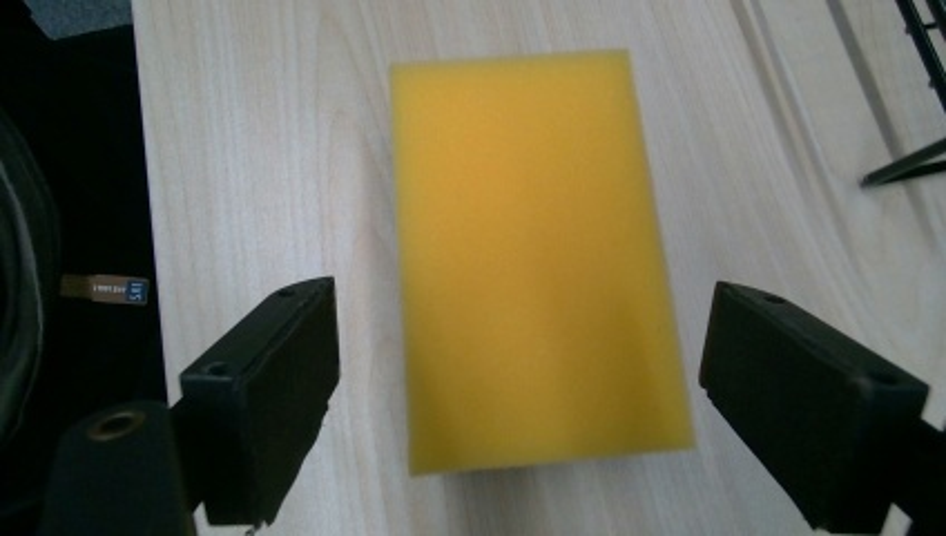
Any idea how wide the sponge is? Answer in cm. 6.7
The sponge: how long? Answer in cm. 10.7
